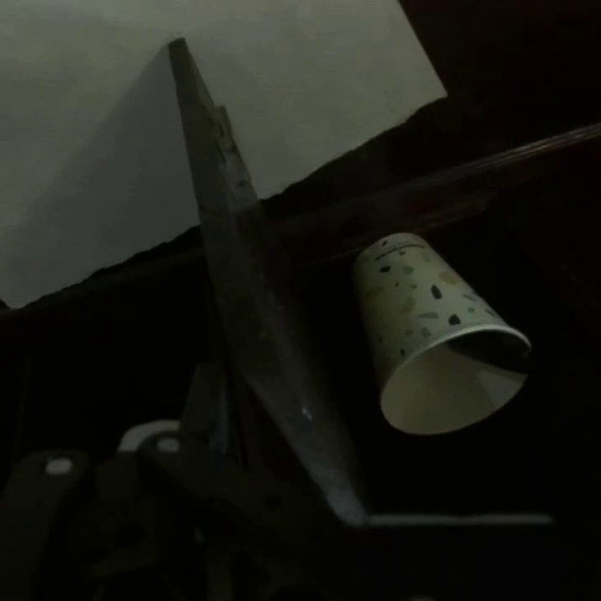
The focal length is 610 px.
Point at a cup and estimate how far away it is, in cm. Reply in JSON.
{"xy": [426, 300], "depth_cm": 34.6}
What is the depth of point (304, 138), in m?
0.36
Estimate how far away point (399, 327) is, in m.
0.34
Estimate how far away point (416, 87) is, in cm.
35.0
